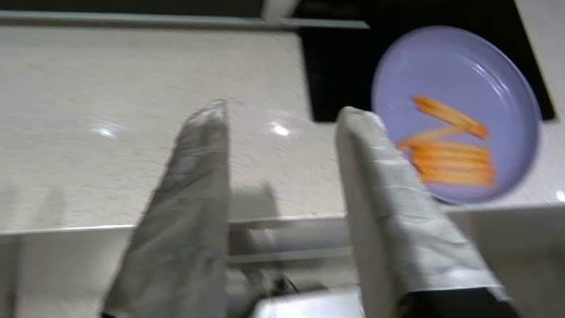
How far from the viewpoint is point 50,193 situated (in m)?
0.426

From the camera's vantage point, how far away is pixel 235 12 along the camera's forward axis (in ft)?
1.566

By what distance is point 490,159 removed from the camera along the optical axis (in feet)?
1.747

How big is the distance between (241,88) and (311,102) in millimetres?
78

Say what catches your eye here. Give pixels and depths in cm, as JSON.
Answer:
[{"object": "plate", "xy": [461, 70], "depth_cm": 55.1}]

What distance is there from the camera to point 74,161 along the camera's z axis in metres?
0.441

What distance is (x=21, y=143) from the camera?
1.433ft

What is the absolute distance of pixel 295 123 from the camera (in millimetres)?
504

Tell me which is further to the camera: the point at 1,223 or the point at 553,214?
the point at 553,214

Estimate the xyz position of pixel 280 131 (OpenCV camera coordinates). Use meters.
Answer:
(-0.002, -0.030, 0.497)

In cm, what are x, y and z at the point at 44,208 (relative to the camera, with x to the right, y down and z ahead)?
(-22.3, 4.7, 42.1)

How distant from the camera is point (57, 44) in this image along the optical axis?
478 millimetres

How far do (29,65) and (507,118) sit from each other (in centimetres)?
52.9

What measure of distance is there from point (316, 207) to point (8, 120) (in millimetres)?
320

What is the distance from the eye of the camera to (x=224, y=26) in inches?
20.71

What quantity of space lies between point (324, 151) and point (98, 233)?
0.795ft
